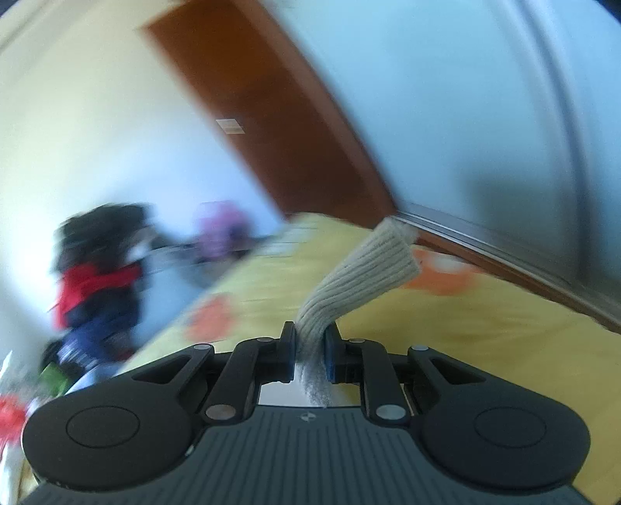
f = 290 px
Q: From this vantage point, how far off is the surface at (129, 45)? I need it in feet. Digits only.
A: 4.8
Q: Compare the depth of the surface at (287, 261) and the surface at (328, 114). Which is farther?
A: surface at (328, 114)
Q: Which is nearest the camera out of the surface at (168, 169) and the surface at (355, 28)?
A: surface at (355, 28)
